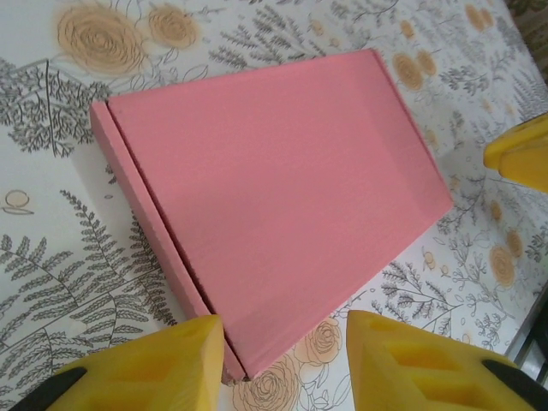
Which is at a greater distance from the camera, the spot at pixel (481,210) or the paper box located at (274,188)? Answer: The spot at pixel (481,210), by depth.
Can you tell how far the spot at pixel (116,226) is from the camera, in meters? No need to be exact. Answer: Maybe 0.15 meters.
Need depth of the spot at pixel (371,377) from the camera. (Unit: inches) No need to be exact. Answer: Looks like 3 inches.
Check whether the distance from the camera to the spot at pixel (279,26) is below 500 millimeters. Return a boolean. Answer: true
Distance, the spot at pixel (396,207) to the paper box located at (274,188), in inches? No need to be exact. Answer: Straight line: 3 inches.
